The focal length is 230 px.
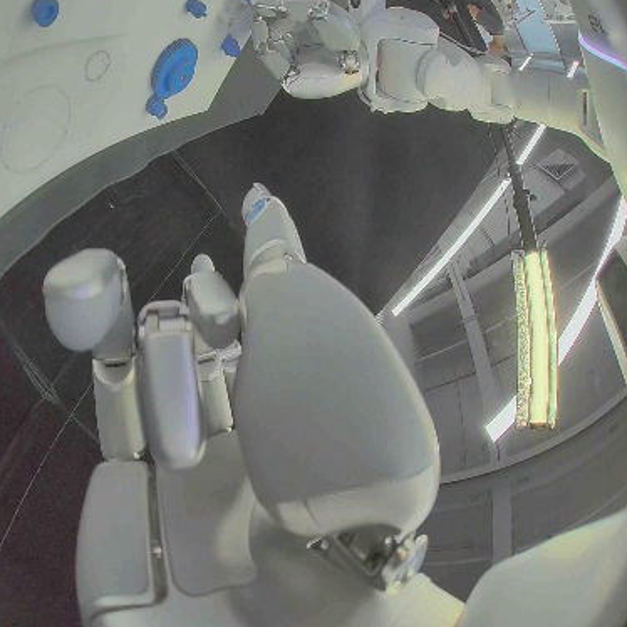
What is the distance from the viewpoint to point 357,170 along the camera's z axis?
1045mm

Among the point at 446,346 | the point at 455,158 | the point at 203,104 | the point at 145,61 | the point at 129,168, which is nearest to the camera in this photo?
the point at 145,61

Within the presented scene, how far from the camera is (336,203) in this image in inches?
44.48

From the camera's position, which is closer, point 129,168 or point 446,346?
point 129,168

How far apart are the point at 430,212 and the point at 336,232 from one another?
22.57 inches

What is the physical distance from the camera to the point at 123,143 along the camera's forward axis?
174 millimetres

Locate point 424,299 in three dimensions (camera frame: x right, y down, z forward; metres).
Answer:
(1.623, -0.142, 3.121)

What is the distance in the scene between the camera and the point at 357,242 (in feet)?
4.14

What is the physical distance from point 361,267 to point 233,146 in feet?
2.92

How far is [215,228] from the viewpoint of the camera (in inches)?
38.52

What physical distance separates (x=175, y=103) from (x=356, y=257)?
3.870 ft

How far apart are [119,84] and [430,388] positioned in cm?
339.2

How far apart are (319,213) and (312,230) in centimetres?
8.5

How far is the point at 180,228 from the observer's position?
2.628ft

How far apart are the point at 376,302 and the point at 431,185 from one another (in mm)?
687

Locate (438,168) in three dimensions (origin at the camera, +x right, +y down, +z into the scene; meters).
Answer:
(0.714, -0.613, 1.064)

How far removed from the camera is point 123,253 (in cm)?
58.2

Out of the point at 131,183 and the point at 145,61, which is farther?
the point at 131,183

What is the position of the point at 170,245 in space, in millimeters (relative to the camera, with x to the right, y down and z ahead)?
(-563, -212, 757)

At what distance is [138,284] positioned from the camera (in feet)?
2.10

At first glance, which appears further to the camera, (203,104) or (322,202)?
(322,202)

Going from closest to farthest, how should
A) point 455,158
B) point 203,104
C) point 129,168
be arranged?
point 129,168 → point 203,104 → point 455,158

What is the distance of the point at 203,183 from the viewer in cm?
91.9
